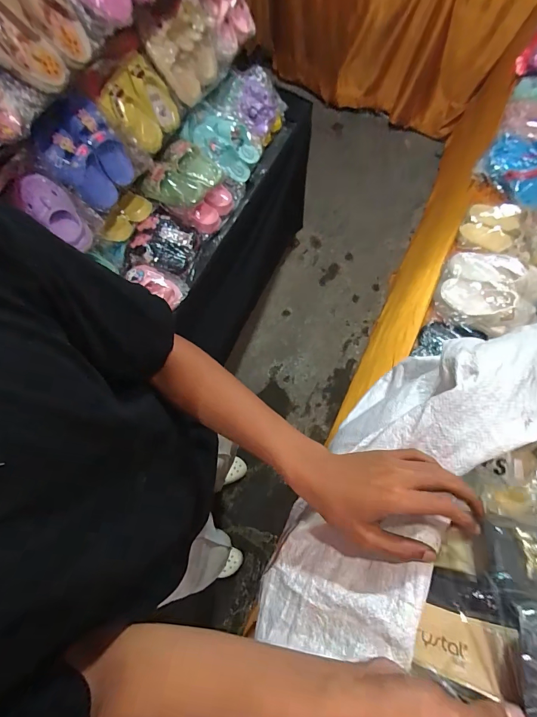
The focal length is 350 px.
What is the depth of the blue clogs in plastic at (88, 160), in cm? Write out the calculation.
Endpoints: (36, 119), (117, 200)
Real size ~ 24.0 cm
Apparent size = sqrt((117 - 36)**2 + (200 - 119)**2) = 115 px
Depth = focal length * real size / apparent size = 350 * 24.0 / 115 = 73.0 cm
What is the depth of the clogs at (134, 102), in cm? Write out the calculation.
Endpoints: (111, 75), (173, 132)
Real size ~ 19.5 cm
Apparent size = sqrt((173 - 111)**2 + (132 - 75)**2) = 84 px
Depth = focal length * real size / apparent size = 350 * 19.5 / 84 = 81.2 cm
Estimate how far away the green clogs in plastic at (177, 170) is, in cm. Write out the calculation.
Endpoints: (204, 152), (163, 205)
Real size ~ 17.4 cm
Apparent size = sqrt((204 - 163)**2 + (205 - 152)**2) = 67 px
Depth = focal length * real size / apparent size = 350 * 17.4 / 67 = 90.9 cm
